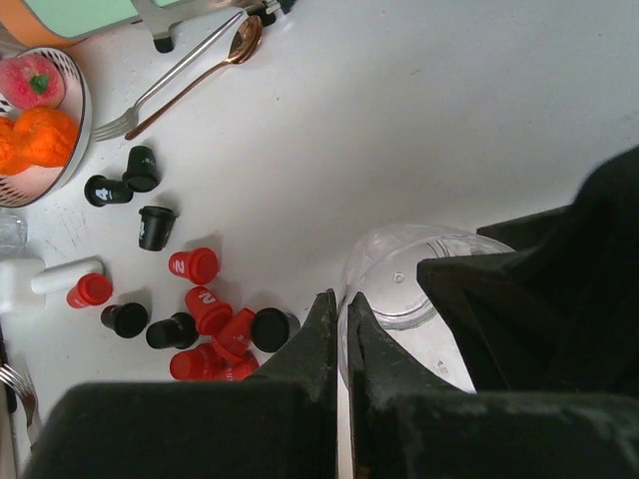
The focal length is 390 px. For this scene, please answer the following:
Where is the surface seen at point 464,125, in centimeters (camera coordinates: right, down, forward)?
(12.0, -9.6, 32.4)

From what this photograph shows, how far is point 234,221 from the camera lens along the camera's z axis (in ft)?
1.290

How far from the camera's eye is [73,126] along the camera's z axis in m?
0.461

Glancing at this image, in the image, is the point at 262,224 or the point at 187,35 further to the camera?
the point at 187,35

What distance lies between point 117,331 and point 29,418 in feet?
0.639

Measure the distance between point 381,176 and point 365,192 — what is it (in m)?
0.020

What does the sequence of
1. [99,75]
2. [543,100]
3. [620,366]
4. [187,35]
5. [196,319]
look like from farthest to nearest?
[99,75] → [187,35] → [196,319] → [543,100] → [620,366]

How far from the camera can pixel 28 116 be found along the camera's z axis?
442 millimetres

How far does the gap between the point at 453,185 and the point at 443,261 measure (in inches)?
7.51

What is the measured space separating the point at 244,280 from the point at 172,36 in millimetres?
307

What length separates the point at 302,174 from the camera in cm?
37.3

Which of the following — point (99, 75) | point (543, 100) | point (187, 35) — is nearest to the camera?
point (543, 100)

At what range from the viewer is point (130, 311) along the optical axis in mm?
396

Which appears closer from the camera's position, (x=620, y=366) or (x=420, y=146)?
(x=620, y=366)

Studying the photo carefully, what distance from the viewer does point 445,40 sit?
1.114 feet

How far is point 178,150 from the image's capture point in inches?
17.00

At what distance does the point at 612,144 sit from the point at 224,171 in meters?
0.337

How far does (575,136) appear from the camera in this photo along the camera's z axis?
0.293 meters

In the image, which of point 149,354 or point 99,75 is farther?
point 99,75

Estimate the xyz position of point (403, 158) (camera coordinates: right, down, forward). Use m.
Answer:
(0.072, -0.072, 0.339)

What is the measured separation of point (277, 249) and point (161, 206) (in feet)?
0.507

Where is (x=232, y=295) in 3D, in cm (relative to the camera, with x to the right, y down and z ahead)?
(-8.7, 5.4, 38.3)

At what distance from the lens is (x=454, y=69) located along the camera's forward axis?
13.11 inches
